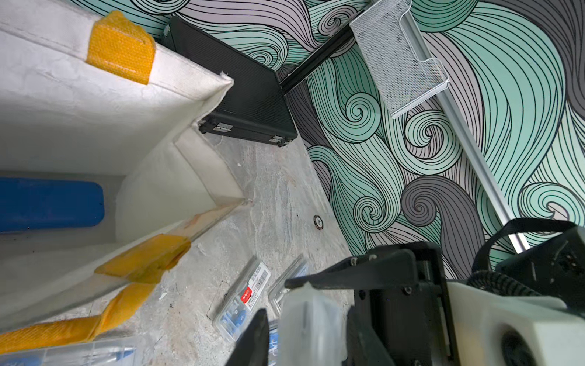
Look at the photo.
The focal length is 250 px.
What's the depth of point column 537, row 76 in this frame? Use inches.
20.6 inches
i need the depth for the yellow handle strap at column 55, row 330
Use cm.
21.1 centimeters
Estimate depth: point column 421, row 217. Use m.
0.700 meters
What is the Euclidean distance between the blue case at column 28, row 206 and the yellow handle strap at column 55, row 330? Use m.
0.122 meters
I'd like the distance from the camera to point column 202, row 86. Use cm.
22.1 centimeters
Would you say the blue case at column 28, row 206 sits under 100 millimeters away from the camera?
no
